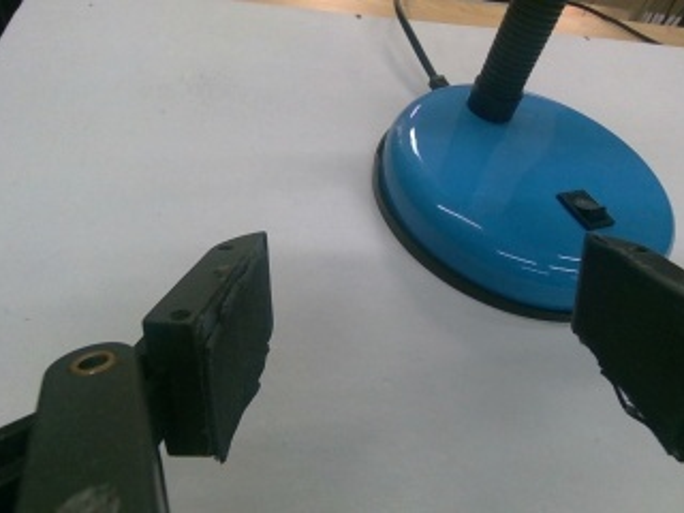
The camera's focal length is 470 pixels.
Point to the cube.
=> This photo doesn't show any cube.
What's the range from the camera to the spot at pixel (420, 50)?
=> 0.276 m
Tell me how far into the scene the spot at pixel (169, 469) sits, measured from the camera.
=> 0.125 m
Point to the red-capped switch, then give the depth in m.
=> No red-capped switch in view, so I can't say.
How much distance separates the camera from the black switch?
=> 0.182 m
